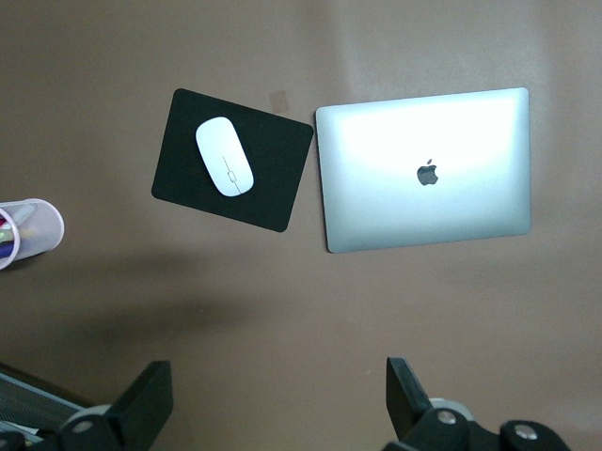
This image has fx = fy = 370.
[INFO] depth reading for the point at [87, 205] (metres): 0.541
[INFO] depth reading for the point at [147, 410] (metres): 0.126
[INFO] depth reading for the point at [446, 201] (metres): 0.532
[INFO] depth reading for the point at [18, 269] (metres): 0.555
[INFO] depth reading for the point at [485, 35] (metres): 0.505
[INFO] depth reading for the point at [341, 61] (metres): 0.511
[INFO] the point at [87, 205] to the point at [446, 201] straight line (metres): 0.531
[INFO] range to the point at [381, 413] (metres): 0.588
